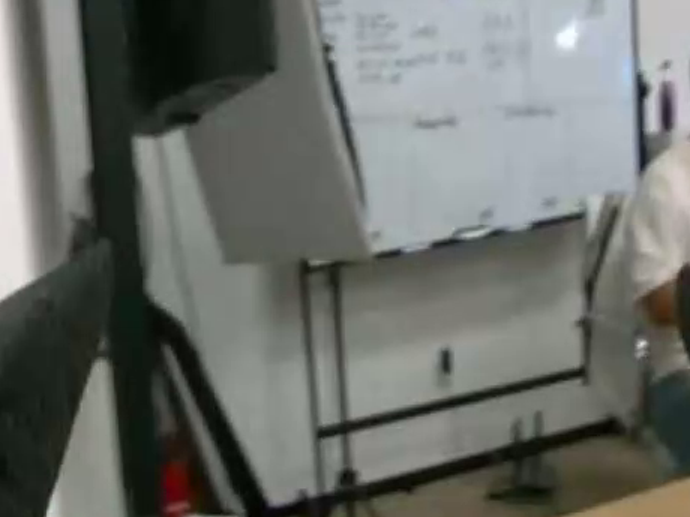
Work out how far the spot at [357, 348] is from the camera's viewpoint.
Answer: The spot at [357, 348] lies at roughly 3.141m from the camera.
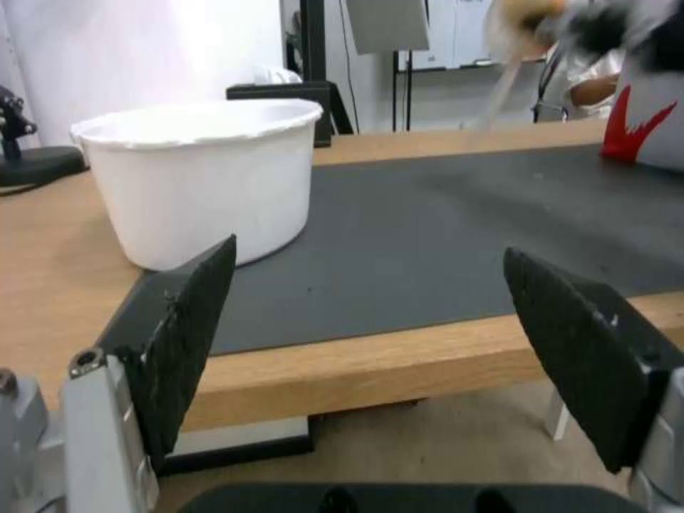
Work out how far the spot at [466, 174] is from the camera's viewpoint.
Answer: The spot at [466, 174] lies at roughly 0.512m from the camera.
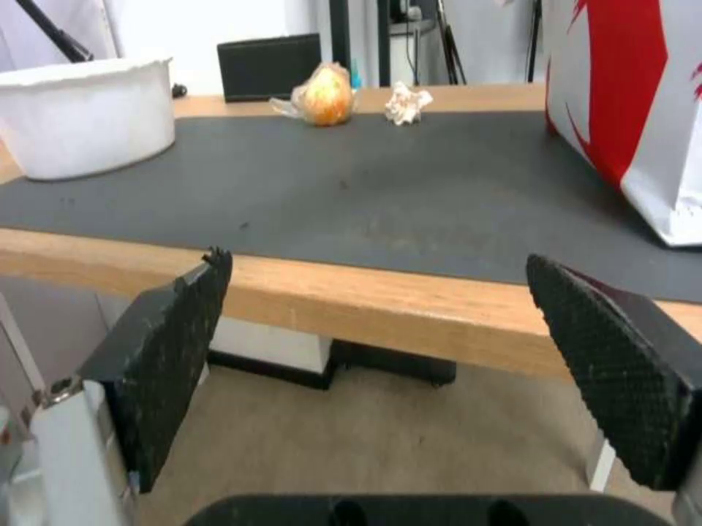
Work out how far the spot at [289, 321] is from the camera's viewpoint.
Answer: The spot at [289, 321] lies at roughly 0.243m from the camera.
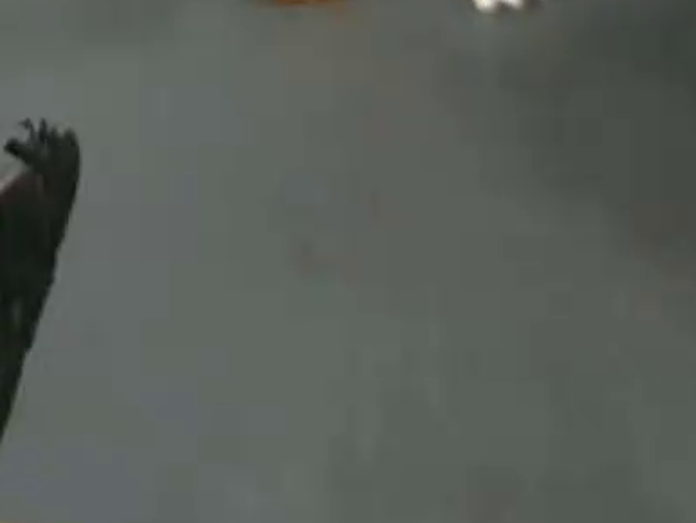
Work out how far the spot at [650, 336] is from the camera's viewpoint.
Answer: The spot at [650, 336] lies at roughly 0.276m from the camera.
